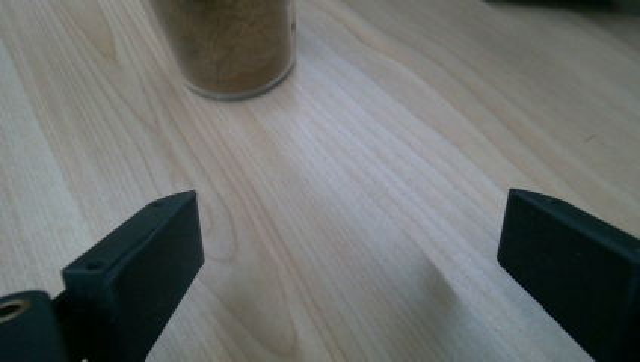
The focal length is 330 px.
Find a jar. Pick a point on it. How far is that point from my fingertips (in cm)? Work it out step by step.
Where the fingertips would meet: pixel (345, 199), depth ~ 11.2 cm
Jar: pixel (230, 36), depth ~ 10.7 cm
Ahead = object depth - fingertip depth = 10.7 - 11.2 = -0.5 cm
Right of the fingertips ~ -3.8 cm
Down from the fingertips ~ -5.4 cm
Straight-line distance = sqrt(ahead**2 + right**2 + down**2) = sqrt((-0.5)**2 + (-3.8)**2 + (-5.4)**2) = 6.6 cm
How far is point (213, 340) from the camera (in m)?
0.091
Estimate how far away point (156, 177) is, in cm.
11.2
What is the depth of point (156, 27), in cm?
14.6
